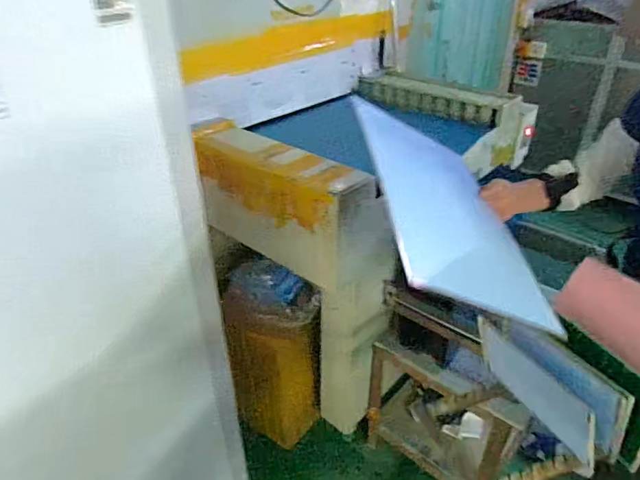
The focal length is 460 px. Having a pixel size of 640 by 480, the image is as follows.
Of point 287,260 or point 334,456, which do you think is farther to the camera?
point 334,456

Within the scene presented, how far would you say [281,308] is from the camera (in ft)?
4.53

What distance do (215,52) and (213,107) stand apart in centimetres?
14.7

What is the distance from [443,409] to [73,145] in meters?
1.26

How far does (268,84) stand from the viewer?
57.18 inches

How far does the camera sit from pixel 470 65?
96.25 inches

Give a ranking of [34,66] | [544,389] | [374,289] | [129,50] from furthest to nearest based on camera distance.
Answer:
[374,289] → [544,389] → [129,50] → [34,66]

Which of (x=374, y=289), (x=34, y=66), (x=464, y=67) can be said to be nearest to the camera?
(x=34, y=66)

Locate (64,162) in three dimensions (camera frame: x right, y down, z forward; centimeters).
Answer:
(-32.8, -10.0, 59.5)

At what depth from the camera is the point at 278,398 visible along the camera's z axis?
58.65 inches

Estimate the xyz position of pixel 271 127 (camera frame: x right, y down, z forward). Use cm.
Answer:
(-16.4, -37.9, 155.8)

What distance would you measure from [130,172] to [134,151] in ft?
0.10

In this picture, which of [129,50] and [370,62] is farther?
[370,62]

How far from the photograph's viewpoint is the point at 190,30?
1200mm

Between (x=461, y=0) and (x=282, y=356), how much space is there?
1.77m

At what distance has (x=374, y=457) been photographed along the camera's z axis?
152.4 cm

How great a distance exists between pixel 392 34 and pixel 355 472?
1589mm

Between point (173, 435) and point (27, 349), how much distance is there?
0.36 metres

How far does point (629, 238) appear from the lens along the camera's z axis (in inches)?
40.26

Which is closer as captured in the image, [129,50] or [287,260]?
[129,50]

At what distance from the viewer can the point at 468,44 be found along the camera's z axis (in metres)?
2.33

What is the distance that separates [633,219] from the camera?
3.275 feet

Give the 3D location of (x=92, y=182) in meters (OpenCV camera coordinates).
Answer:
(-0.313, -0.079, 0.637)
